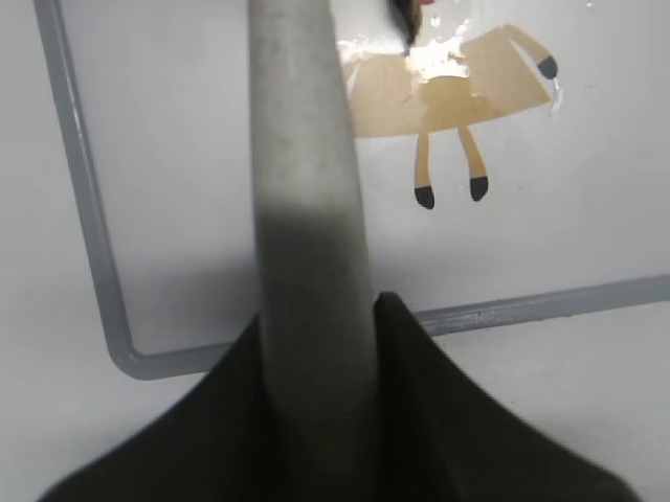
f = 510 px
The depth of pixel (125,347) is 166 millimeters.
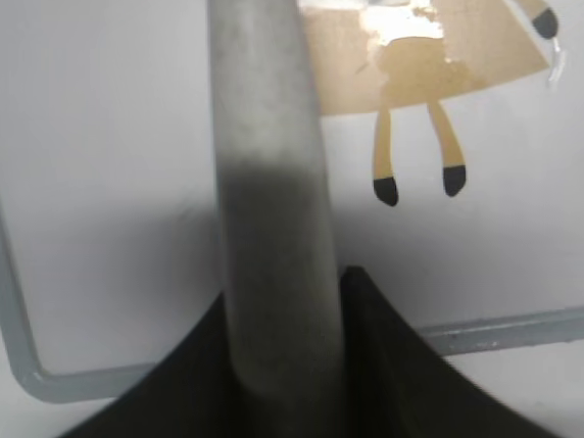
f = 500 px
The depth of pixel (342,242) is 124 millimeters.
